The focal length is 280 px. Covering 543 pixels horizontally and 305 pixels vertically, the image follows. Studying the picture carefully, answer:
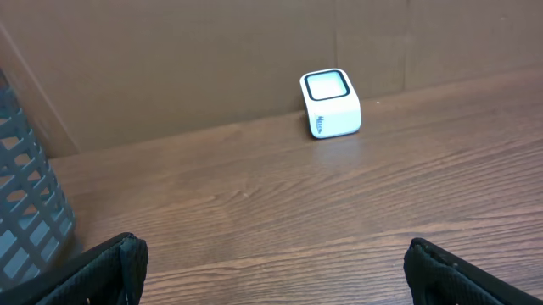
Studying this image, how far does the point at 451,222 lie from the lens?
0.292 metres

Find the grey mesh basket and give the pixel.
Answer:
(25, 213)

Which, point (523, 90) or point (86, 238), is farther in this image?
point (523, 90)

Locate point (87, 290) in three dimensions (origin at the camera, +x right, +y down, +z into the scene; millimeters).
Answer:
(-48, 35, 70)

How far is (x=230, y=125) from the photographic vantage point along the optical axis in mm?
621

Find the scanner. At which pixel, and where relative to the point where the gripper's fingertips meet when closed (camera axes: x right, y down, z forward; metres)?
[331, 104], offset (0.101, -0.117, 0.376)

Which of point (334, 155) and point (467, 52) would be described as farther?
point (467, 52)

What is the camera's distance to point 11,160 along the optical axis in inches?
10.23

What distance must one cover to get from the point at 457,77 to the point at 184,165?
24.03 inches

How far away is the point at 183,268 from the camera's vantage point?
303mm

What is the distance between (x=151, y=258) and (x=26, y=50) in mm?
563

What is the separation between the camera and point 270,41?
0.559m

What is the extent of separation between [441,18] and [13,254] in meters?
0.739

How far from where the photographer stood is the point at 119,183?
19.27 inches

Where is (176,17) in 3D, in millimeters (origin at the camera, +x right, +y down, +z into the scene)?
(-190, -268, 538)

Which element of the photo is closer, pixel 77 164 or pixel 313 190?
pixel 313 190

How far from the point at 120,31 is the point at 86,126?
0.847ft

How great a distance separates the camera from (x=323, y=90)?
49.8 centimetres

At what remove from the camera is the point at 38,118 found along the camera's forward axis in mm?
656
